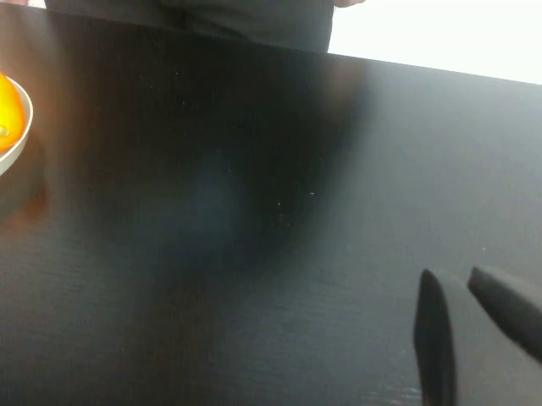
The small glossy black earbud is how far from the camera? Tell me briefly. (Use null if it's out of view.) null
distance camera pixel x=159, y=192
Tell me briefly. Its depth is about 385 millimeters.
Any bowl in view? Yes.
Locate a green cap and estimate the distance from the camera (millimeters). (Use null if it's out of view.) null
